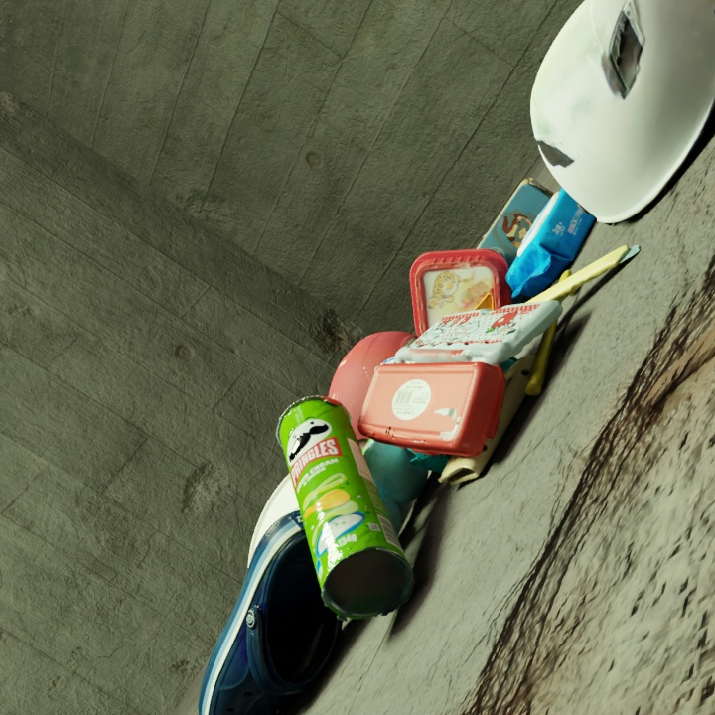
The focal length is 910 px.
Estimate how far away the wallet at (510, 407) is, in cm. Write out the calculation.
Opposite edges: (534, 356), (450, 484)
Physical size ≈ 13.0 cm
Apparent size = √((534 − 450)² + (484 − 356)²) = 153 px
Depth = focal length × physical size ÷ apparent size = 910 × 13.0 ÷ 153 = 77.3 cm
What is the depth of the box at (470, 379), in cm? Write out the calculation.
Opposite edges: (361, 434), (559, 302)
Physical size ≈ 20.6 cm
Apparent size = √((559 − 361)² + (434 − 302)²) = 238 px
Depth = focal length × physical size ÷ apparent size = 910 × 20.6 ÷ 238 = 78.8 cm
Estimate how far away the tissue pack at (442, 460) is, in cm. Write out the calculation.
Opposite edges: (409, 460), (518, 362)
Physical size ≈ 14.0 cm
Apparent size = √((518 − 409)² + (460 − 362)²) = 147 px
Depth = focal length × physical size ÷ apparent size = 910 × 14.0 ÷ 147 = 86.7 cm
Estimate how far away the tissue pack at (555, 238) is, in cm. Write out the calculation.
Opposite edges: (573, 199), (514, 300)
Physical size ≈ 13.3 cm
Apparent size = √((573 − 514)² + (300 − 199)²) = 117 px
Depth = focal length × physical size ÷ apparent size = 910 × 13.3 ÷ 117 = 103.4 cm
